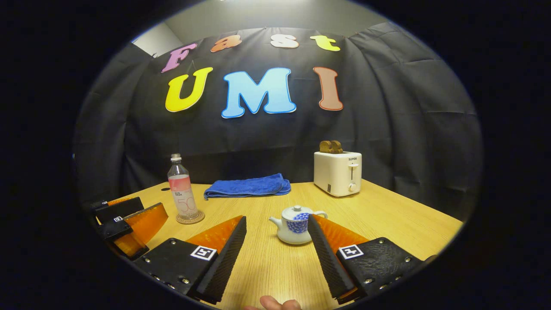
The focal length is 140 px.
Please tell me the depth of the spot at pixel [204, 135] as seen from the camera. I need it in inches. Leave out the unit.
24.0

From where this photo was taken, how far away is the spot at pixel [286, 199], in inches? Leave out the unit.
18.3

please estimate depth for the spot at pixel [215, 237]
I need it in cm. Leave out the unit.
9.1

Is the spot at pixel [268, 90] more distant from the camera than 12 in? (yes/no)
yes

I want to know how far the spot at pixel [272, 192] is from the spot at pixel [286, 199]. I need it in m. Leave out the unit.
0.070

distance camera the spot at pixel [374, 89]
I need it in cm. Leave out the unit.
55.1

